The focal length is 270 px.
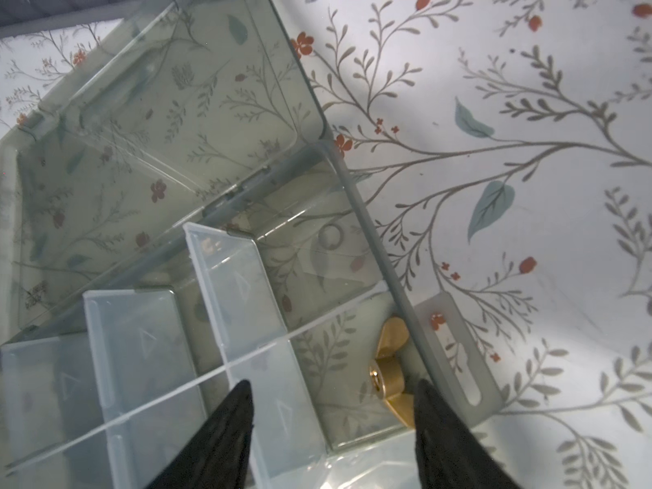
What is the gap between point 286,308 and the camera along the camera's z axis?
169mm

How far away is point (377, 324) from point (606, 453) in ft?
0.351

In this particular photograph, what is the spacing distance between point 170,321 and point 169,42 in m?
0.205

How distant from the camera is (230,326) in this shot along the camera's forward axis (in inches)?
4.85

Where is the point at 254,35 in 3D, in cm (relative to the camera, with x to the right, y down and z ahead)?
(-5.1, -13.9, 19.5)

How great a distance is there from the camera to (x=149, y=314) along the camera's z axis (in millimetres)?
175

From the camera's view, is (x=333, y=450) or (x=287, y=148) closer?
(x=333, y=450)

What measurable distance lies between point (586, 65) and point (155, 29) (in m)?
0.301

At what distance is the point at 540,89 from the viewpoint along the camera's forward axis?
13.2 cm

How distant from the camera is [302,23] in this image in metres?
0.184

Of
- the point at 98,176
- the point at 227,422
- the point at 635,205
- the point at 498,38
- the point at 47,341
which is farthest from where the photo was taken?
the point at 98,176

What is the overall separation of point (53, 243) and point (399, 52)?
0.323 metres

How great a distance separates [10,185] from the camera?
0.937ft

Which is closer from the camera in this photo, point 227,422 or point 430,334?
point 227,422

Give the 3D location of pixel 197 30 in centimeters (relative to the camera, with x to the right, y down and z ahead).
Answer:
(-10.0, -15.6, 21.5)

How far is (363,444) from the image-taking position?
0.482 feet

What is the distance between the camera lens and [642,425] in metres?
0.110

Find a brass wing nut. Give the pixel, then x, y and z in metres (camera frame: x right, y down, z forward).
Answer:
[386, 372], at (0.029, 0.057, 0.131)
